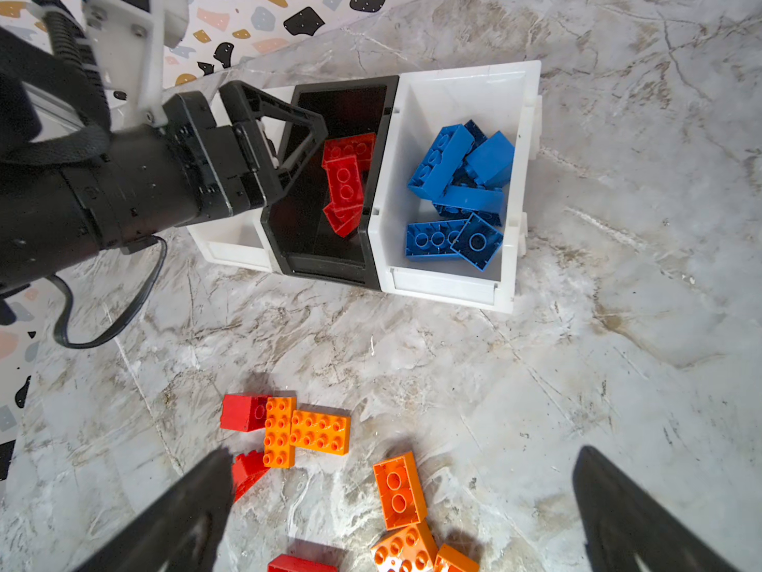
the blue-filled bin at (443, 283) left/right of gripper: Right
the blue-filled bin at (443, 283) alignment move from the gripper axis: Right by 3.6 cm / down by 5.7 cm
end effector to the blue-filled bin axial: 19.9 cm
